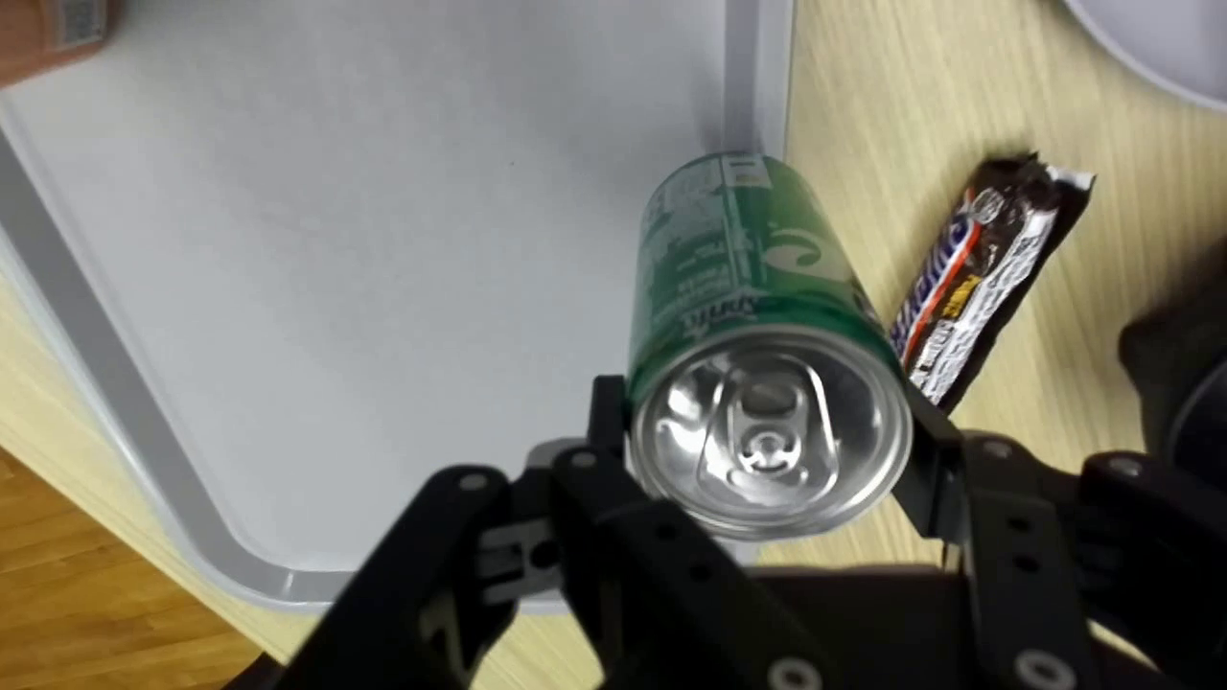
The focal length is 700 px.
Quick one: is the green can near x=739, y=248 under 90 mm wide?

yes

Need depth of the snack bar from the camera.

253 mm

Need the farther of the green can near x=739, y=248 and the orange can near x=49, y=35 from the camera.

the orange can

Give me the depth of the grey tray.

283 mm

